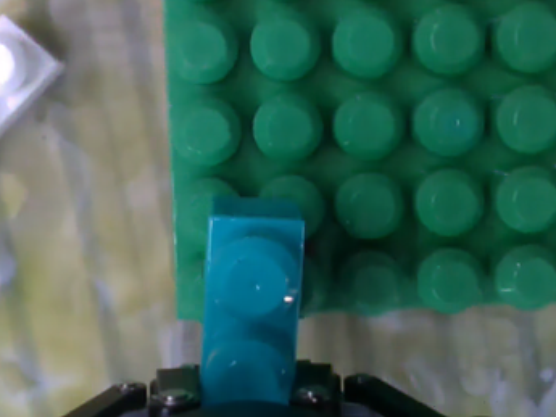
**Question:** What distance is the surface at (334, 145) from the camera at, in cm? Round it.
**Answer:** 29 centimeters.

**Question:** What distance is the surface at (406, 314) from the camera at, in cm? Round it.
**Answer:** 36 centimeters.

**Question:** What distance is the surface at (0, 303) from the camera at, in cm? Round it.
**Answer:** 35 centimeters.

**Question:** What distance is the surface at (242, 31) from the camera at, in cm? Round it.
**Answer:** 28 centimeters.

